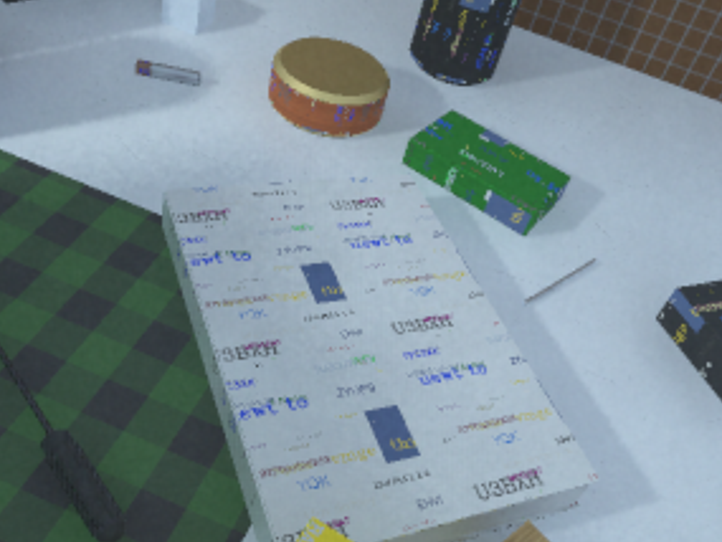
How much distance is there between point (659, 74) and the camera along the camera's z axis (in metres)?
0.751

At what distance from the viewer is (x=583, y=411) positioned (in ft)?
1.424

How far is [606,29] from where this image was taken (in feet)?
2.432

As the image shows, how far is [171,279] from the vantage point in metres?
0.437

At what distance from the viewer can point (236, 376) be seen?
14.55 inches

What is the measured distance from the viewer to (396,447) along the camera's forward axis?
14.19 inches

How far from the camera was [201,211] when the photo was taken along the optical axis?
0.444 meters

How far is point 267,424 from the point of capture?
1.163 ft

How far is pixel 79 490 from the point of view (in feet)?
1.075

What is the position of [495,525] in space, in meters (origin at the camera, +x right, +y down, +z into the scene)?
(0.062, 0.118, 0.369)
